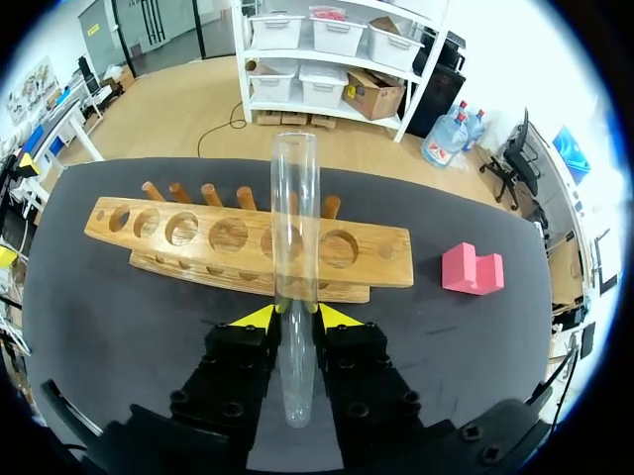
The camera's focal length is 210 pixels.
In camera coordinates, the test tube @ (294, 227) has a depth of 95 mm.
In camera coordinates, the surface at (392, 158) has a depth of 1317 mm.
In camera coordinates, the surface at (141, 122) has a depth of 1445 mm.
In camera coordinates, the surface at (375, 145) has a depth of 1355 mm.
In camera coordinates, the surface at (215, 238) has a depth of 110 mm.
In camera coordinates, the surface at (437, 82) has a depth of 969 mm.
